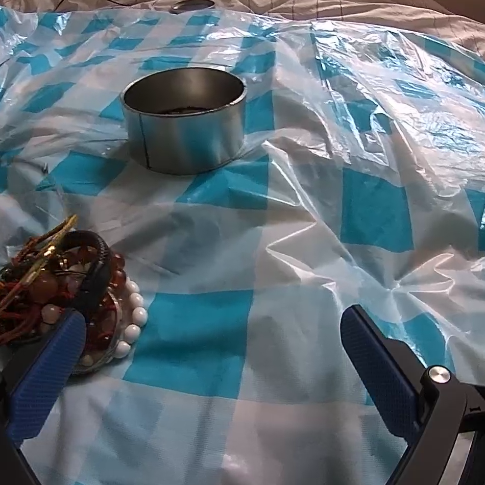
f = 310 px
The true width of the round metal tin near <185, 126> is 8.8cm.
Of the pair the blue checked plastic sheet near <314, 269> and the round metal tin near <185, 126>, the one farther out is the round metal tin.
